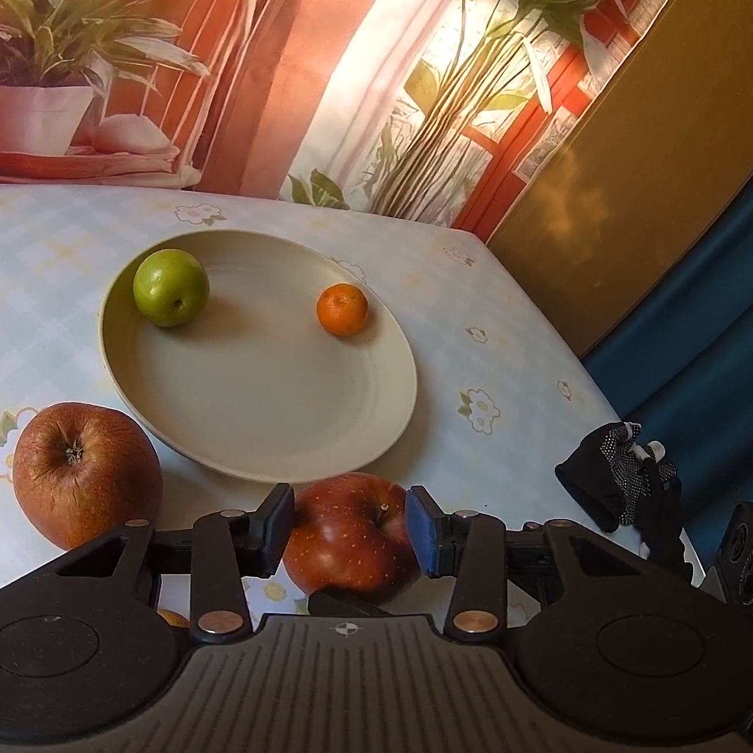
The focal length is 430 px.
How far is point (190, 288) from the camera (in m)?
0.23
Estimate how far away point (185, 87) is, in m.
0.35
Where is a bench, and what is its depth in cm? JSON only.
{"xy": [501, 301], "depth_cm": 46.7}
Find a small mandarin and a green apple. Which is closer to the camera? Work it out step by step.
Small mandarin: pixel (342, 309), depth ≈ 28.4 cm
Green apple: pixel (171, 295), depth ≈ 21.9 cm
Compare the depths: 21.9 < 28.4
Closer: green apple
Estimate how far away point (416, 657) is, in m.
0.05
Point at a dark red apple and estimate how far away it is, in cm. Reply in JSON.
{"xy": [350, 538], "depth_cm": 14.6}
